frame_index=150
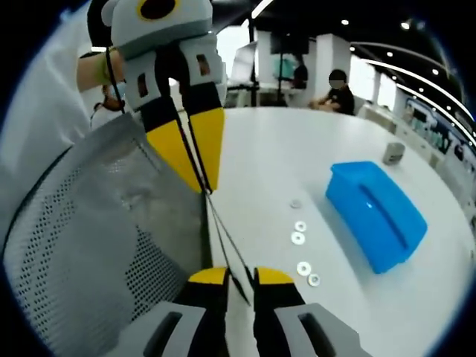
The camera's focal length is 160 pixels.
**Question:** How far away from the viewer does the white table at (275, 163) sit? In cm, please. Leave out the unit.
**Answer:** 29.4

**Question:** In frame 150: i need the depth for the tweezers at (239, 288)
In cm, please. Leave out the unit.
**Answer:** 13.3

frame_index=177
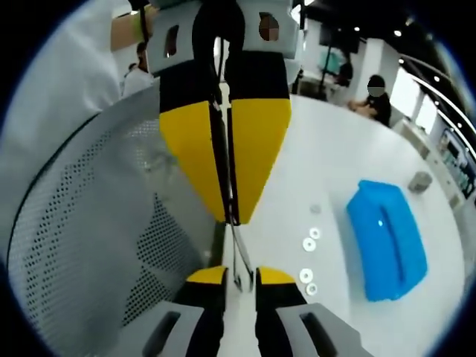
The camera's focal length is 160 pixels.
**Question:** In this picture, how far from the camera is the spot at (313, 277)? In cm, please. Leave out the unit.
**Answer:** 14.5

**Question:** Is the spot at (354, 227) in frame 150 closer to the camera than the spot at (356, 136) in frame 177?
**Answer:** Yes.

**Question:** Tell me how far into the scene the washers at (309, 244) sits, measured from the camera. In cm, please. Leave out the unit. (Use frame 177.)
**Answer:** 17.2

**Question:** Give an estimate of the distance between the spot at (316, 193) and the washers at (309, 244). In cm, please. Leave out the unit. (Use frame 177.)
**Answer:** 8.8

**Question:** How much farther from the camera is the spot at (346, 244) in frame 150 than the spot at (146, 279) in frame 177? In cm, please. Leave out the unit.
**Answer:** 4.1

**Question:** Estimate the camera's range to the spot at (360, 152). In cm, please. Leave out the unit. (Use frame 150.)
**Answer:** 35.2

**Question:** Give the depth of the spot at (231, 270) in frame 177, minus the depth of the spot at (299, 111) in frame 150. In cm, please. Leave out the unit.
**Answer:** -49.9

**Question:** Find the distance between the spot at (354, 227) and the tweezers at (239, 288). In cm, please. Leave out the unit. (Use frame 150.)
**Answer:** 16.4

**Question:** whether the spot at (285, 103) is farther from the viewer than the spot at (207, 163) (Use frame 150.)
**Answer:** Yes.

